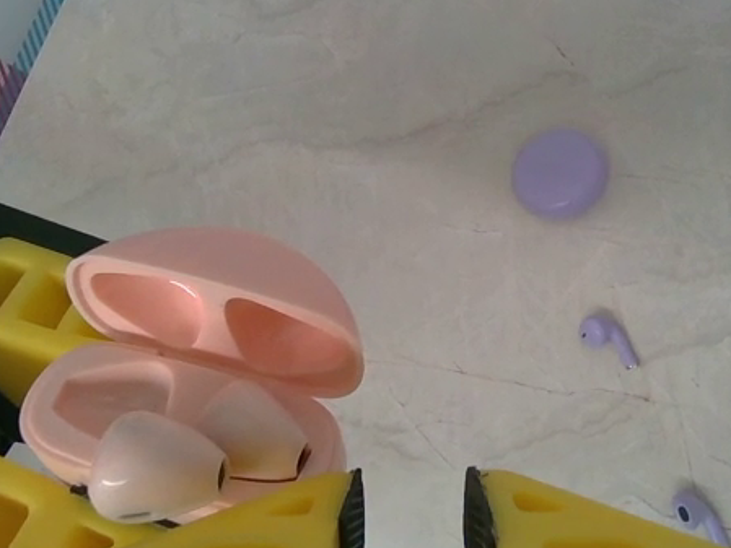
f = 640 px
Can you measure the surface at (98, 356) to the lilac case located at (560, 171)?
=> 27.6 cm
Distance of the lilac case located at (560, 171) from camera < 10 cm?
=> no
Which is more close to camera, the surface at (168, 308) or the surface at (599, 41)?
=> the surface at (168, 308)
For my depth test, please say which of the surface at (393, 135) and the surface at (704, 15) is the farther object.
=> the surface at (393, 135)
